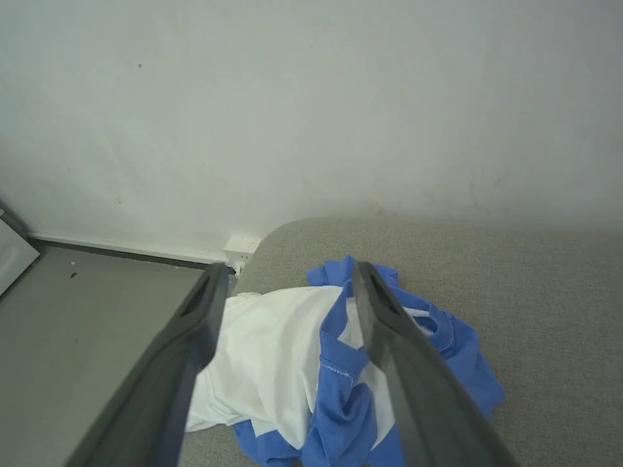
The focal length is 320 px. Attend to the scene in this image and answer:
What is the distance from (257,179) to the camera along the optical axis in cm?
62.1

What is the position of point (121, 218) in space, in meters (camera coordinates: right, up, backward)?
(-0.550, 0.044, -0.903)

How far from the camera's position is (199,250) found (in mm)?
909

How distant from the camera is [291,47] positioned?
414mm

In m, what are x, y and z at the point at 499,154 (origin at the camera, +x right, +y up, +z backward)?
(0.254, 0.107, -0.432)

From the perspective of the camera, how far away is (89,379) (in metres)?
0.776

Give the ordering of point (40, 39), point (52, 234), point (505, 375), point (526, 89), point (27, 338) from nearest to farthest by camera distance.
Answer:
point (505, 375), point (526, 89), point (40, 39), point (27, 338), point (52, 234)

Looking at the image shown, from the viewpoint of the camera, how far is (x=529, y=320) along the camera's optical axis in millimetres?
307

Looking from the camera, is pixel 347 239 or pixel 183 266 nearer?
pixel 347 239

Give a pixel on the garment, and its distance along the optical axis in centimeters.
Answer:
(278, 362), 26.4 centimeters

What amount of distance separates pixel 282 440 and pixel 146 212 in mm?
770

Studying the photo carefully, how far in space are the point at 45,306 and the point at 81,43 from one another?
2.864 ft

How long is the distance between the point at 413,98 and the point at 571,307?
0.966ft

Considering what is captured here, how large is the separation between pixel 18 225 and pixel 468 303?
153.2 centimetres

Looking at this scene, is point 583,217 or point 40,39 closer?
point 583,217

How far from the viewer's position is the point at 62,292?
3.341 ft

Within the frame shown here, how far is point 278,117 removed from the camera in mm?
501

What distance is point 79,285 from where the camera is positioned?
1.029 meters
